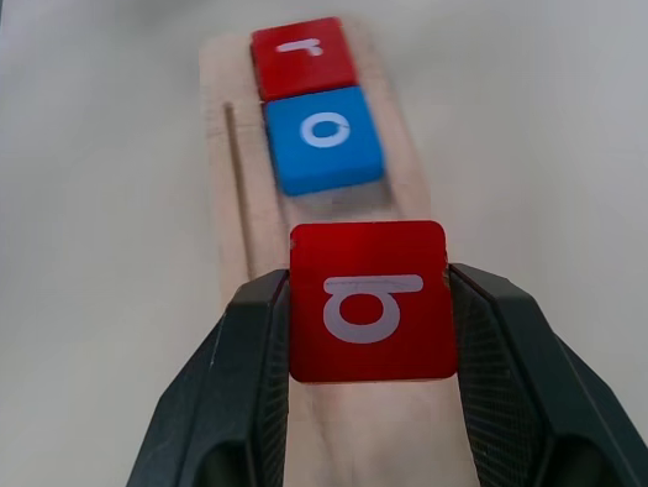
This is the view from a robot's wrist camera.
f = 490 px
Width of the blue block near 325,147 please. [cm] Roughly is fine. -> ~3 cm
